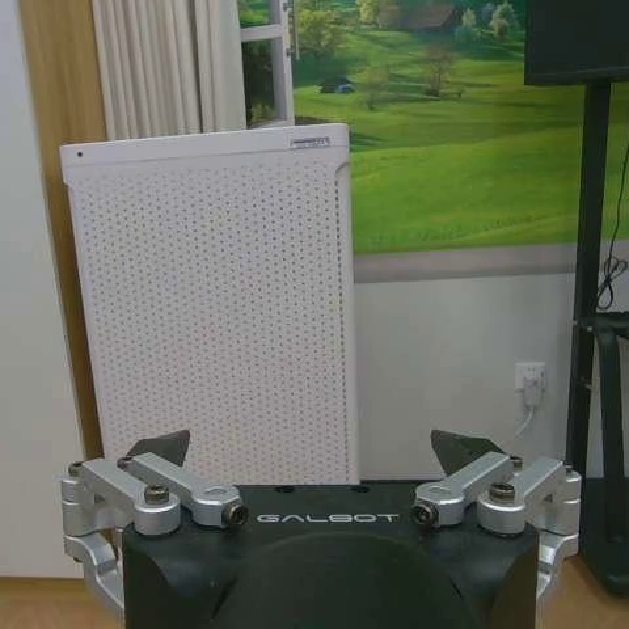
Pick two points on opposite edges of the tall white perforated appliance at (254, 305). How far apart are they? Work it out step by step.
Actual size ~ 53.2 cm
Edges: (85, 311), (351, 303)
Size in pixels = sqrt((351 - 85)**2 + (311 - 303)**2) = 266 px
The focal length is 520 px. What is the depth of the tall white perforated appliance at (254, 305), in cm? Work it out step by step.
Depth = focal length * actual size / size in pixels = 520 * 53.2 / 266 = 104.0 cm
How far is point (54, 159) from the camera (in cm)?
106.4
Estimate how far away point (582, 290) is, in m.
1.304
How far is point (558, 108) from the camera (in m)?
1.345
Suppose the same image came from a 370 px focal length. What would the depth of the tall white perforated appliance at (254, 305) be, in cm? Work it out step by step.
Depth = focal length * actual size / size in pixels = 370 * 53.2 / 266 = 74.0 cm
